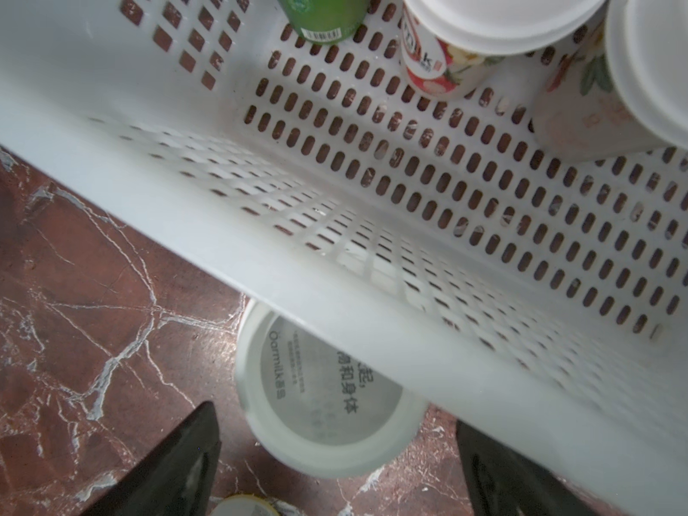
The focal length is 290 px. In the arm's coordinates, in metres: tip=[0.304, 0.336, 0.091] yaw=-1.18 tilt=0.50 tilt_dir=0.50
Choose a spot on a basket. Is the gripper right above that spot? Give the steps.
Basket: pixel (332, 286)
Spot straight below the gripper: (338, 403)
Gap right in the image ≈ 0.000 m
Gap up in the image ≈ 0.043 m
Image right, in the arm's axes = (cos(yaw), sin(yaw)) = (cos(-1.18), sin(-1.18)) = (0.381, -0.925)
Image up, in the arm's axes = (-sin(yaw), cos(yaw)) = (0.925, 0.381)
Move = gap right × image right + gap up × image up = 0.000 × (0.381, -0.925) + 0.043 × (0.925, 0.381) = (0.040, 0.016) m
New position = tip + move = (0.304, 0.336) + (0.040, 0.016) = (0.344, 0.352) m
Length of the move = √(0.040² + 0.016²) = 0.043 m
Lined up (within 0.02 m)? 0.043 ≥ 0.02, so no
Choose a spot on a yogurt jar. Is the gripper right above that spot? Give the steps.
Yogurt jar: pixel (313, 388)
Spot straight below the gripper: (338, 403)
Gap right in the image ≈ -0.010 m
Gap up in the image ≈ 0.005 m
Image right, in the arm's axes = (cos(yaw), sin(yaw)) = (cos(-1.18), sin(-1.18)) = (0.381, -0.925)
Image up, in the arm's axes = (-sin(yaw), cos(yaw)) = (0.925, 0.381)
Move = gap right × image right + gap up × image up = -0.010 × (0.381, -0.925) + 0.005 × (0.925, 0.381) = (0.001, 0.011) m
New position = tip + move = (0.304, 0.336) + (0.001, 0.011) = (0.305, 0.347) m
Length of the move = √(0.001² + 0.011²) = 0.011 m
Lined up (within 0.02 m)? 0.011 < 0.02, so yes
